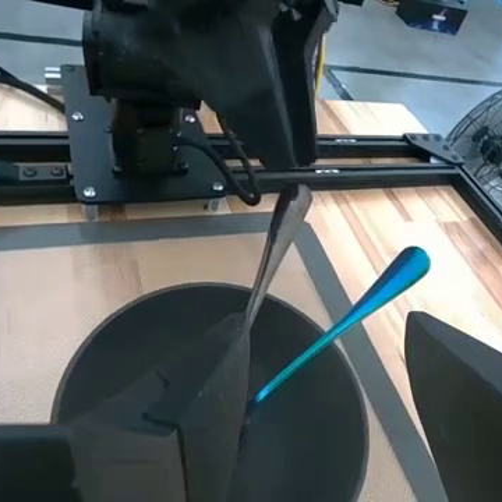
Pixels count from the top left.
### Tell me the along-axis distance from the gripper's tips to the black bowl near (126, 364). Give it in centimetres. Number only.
11

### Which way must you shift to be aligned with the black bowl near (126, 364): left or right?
left

